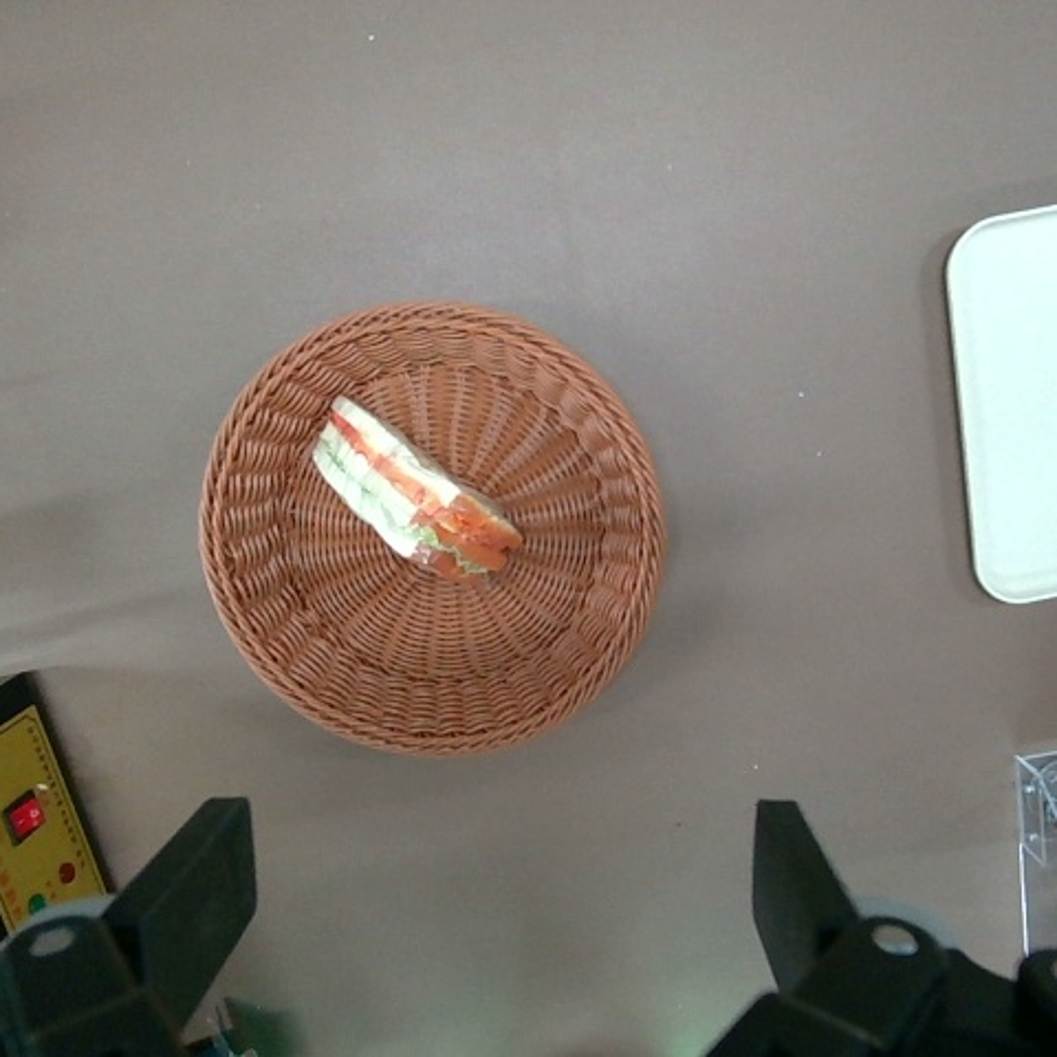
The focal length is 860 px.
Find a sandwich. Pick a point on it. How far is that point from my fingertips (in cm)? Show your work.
Where the fingertips would meet: at (510, 813), depth: about 16.3 cm
Sandwich: at (417, 489), depth: about 47.3 cm
Forward = object depth - fingertip depth = 47.3 - 16.3 = 31.0 cm
Right of the fingertips: about -7.5 cm
Down from the fingertips: about -8.0 cm
Distance = sqrt(forward^2 + right^2 + down^2) = sqrt(31.0^2 + (-7.5)^2 + (-8.0)^2) = 32.9 cm
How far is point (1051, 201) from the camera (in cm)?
56.0
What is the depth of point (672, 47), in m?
0.54
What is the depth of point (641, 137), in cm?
54.7
